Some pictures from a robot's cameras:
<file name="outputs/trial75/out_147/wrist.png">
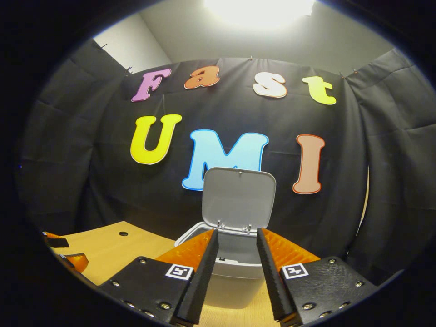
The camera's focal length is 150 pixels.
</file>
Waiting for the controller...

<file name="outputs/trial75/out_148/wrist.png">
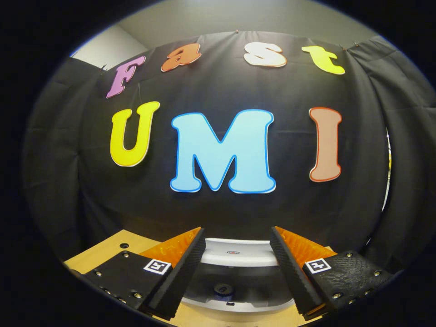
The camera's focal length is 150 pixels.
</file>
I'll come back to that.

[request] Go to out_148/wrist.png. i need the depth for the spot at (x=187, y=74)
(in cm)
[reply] 50.0 cm.
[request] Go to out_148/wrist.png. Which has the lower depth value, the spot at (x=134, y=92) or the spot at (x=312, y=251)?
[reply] The spot at (x=312, y=251).
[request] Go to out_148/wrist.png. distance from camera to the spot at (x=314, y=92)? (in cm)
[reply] 38.6 cm.
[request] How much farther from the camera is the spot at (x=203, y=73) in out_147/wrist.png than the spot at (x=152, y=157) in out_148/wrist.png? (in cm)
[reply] 23.6 cm.
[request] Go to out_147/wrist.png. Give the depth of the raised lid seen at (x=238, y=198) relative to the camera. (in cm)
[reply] 35.6 cm.
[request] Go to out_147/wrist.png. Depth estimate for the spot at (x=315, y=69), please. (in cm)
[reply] 60.9 cm.
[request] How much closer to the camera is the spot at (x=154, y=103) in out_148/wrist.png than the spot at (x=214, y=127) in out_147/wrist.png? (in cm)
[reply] 11.9 cm.
